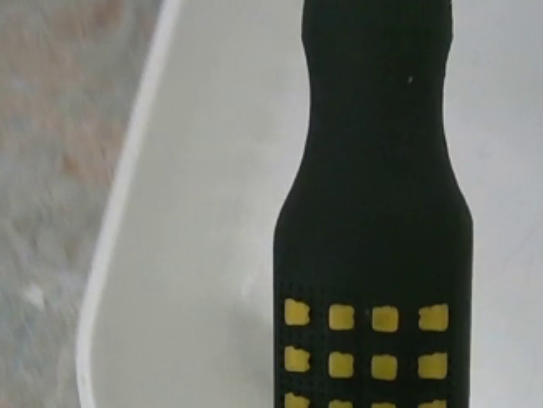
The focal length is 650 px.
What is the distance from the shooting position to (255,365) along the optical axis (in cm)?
23.3

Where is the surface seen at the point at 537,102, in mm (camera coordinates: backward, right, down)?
(-190, 81, -31)

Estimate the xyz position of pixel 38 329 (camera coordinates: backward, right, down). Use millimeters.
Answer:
(-278, -94, 51)

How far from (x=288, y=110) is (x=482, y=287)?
0.09 m

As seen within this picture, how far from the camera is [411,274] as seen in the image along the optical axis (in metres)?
0.07

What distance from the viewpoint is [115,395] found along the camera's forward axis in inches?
7.36

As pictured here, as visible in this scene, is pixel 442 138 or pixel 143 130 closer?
pixel 442 138

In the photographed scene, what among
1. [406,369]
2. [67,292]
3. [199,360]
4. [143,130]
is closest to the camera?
[406,369]

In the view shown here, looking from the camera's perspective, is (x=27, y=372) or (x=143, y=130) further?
(x=27, y=372)

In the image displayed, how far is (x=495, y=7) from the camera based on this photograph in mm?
195

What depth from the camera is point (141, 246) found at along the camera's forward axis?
0.19m

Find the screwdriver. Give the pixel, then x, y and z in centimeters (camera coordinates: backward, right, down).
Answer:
(373,196), at (-7.2, 1.1, -0.1)

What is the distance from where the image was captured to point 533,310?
191 millimetres

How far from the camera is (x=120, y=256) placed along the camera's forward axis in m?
0.18

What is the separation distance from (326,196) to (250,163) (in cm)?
14.8

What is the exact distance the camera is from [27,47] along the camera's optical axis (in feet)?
0.92

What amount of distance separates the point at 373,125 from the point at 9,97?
0.801 ft

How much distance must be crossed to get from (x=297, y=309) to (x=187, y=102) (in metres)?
0.12
